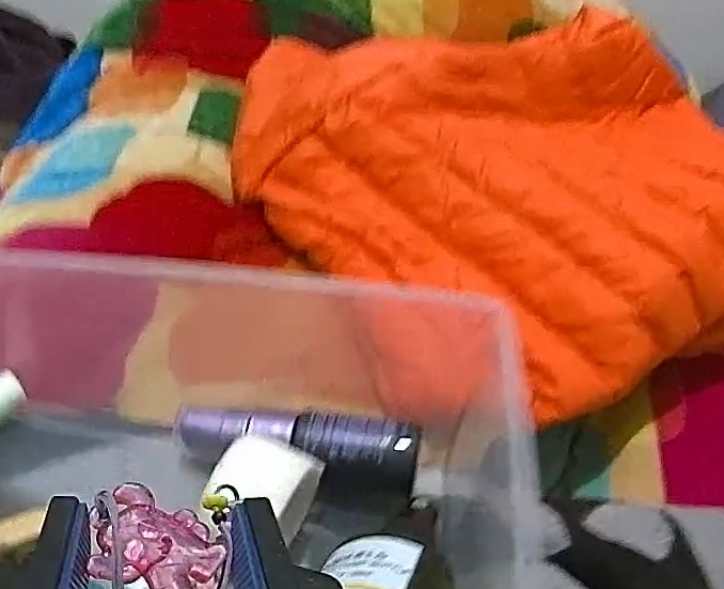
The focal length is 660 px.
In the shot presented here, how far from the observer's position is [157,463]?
0.232 meters

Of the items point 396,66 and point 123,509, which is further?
point 396,66

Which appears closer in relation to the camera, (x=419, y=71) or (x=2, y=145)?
(x=419, y=71)

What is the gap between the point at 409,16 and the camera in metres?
0.741

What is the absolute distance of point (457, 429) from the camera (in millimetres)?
233

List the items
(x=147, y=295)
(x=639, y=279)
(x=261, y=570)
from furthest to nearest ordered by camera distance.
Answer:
(x=639, y=279), (x=147, y=295), (x=261, y=570)

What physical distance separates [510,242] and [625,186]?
0.099m

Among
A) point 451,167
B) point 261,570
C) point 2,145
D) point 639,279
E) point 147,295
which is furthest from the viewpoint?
point 2,145

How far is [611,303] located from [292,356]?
245 millimetres

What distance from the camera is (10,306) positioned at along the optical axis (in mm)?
217

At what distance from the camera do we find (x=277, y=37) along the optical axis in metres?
0.705

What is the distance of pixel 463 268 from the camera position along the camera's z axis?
0.431 meters

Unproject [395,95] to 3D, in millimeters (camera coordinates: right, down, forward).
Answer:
(32, -152, 498)

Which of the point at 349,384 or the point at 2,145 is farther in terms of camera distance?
the point at 2,145

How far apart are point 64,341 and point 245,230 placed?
0.907 feet

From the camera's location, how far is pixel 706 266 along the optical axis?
0.394m

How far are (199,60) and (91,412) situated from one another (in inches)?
21.30

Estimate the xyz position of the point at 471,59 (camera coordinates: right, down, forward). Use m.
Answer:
(0.099, -0.189, 0.515)

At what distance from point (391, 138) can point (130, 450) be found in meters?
0.321

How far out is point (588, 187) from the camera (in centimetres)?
43.5

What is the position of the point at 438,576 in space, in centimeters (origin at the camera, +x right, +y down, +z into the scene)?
(2.4, 7.3, 16.5)

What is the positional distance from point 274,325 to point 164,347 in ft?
0.137

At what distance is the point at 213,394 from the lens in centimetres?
23.3
